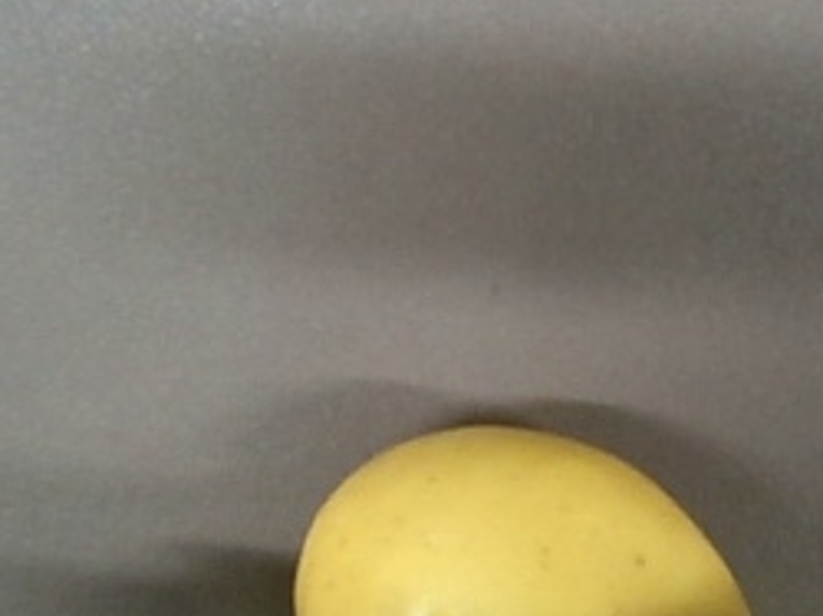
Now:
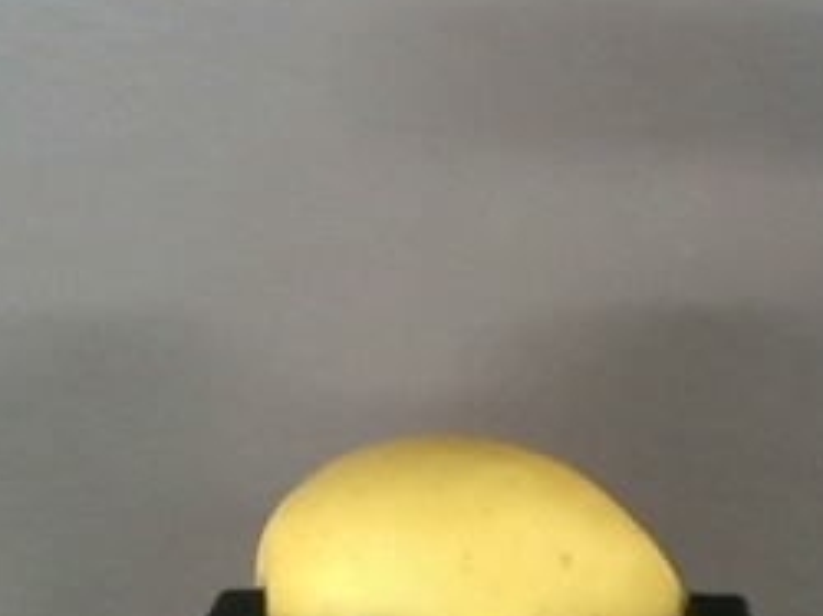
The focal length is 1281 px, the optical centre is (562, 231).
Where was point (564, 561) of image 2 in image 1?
moved
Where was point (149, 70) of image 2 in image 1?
out of view
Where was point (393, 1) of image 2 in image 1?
out of view
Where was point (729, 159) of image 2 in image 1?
out of view
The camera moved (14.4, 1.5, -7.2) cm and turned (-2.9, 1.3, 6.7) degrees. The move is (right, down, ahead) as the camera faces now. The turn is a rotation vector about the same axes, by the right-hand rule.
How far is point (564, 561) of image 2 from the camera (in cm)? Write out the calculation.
Match in image 1: it moved, so can't triangulate
Depth ~ 14.1 cm
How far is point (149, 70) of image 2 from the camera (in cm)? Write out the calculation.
Match in image 1: out of view, so can't triangulate
Depth ~ 23.3 cm
